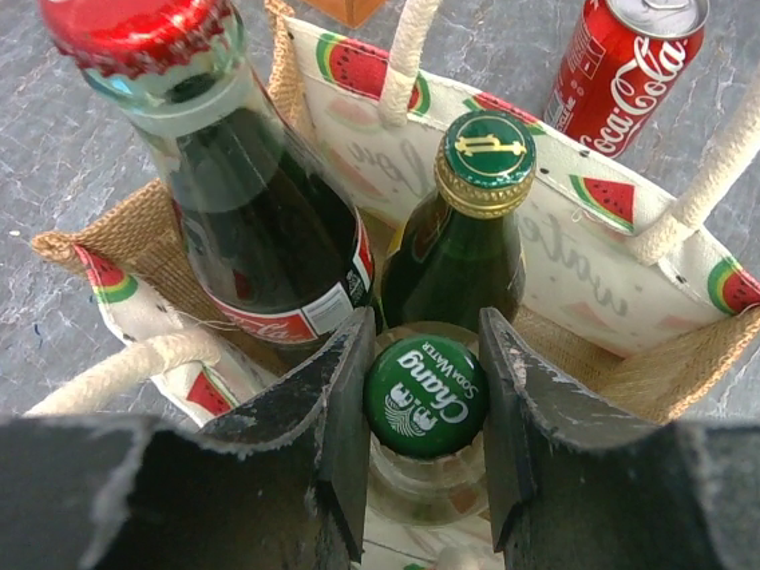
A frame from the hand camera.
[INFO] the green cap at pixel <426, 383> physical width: 2.0 cm
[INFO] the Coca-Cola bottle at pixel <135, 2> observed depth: 7.6 cm
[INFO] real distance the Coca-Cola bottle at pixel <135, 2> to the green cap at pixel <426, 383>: 8.2 cm
